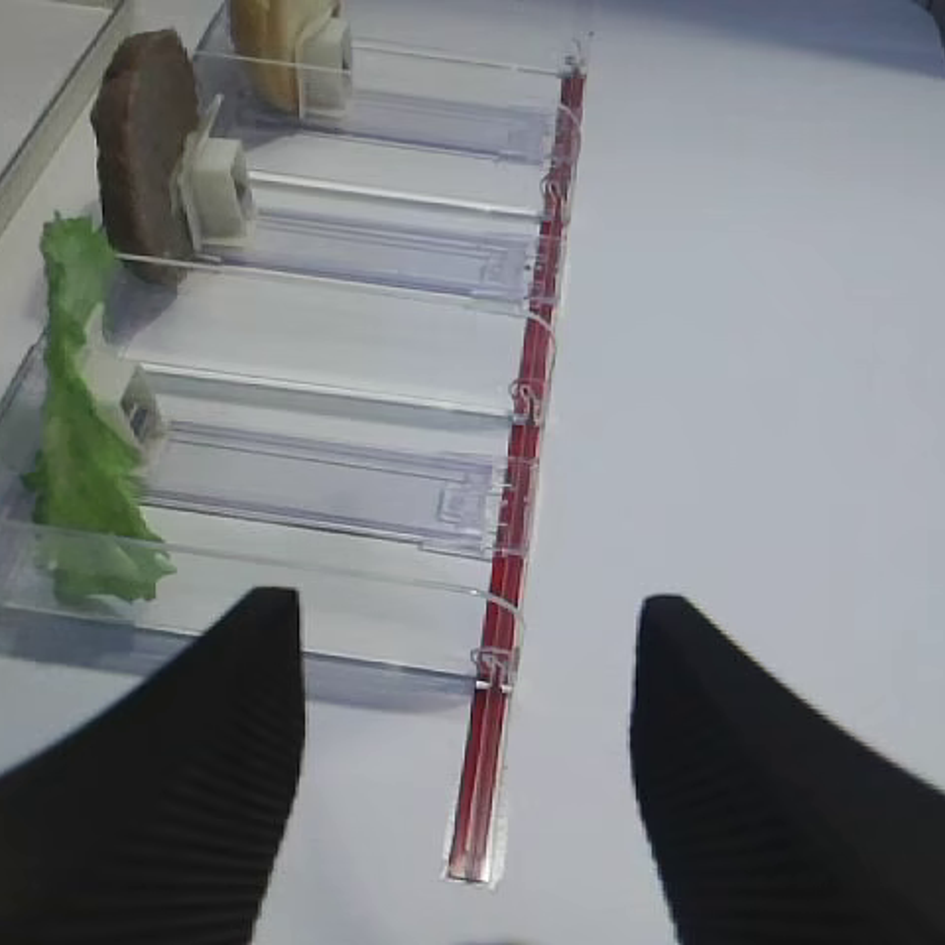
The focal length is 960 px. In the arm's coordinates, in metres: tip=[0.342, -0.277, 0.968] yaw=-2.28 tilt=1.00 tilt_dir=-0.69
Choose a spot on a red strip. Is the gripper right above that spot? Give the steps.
Red strip: at (506, 652)
Spot straight below the gripper: (489, 904)
Gap right in the image: about 0.006 m
Gap up in the image: about 0.073 m
Image right, in the arm's axes = (cos(yaw), sin(yaw)) = (cos(-2.28), sin(-2.28)) = (-0.651, -0.759)
Image up, in the arm's axes = (-sin(yaw), cos(yaw)) = (0.759, -0.651)
Move = gap right * image right + gap up * image up = 0.006 * (-0.651, -0.759) + 0.073 * (0.759, -0.651) = (0.052, -0.052) m
Goal = tip + move = (0.342, -0.277) + (0.052, -0.052) = (0.394, -0.329) m
Length of the move = sqrt(0.052^2 + (-0.052)^2) = 0.074 m
Lined up (within 0.02 m)? 0.074 >= 0.02, so no
